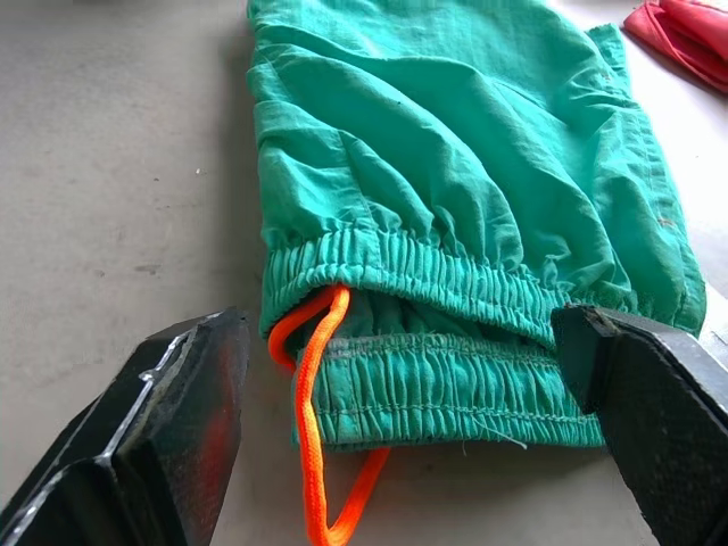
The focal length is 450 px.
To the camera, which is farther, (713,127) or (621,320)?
(713,127)

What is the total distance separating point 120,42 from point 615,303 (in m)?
0.300

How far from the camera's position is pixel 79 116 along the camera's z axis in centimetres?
21.5

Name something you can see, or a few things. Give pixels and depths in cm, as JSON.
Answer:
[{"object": "orange drawstring", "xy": [306, 422], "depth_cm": 10.5}]

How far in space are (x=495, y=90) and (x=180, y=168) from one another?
15.5 cm

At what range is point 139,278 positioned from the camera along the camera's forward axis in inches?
6.20

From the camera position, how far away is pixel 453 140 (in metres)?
0.183

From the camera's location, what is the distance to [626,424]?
0.254ft

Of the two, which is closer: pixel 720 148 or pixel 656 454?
pixel 656 454

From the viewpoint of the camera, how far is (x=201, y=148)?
0.213 meters

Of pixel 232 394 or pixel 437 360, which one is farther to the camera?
pixel 437 360

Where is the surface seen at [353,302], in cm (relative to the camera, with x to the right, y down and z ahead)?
(-0.4, 0.9, 13.5)

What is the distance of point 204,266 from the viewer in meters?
0.165

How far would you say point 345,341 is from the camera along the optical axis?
0.126 metres

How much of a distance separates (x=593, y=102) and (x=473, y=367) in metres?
0.199

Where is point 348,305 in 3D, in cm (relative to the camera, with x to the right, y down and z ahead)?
(-0.5, 1.0, 13.4)

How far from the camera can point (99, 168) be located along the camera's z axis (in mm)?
194

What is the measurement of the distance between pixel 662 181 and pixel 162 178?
0.750 ft
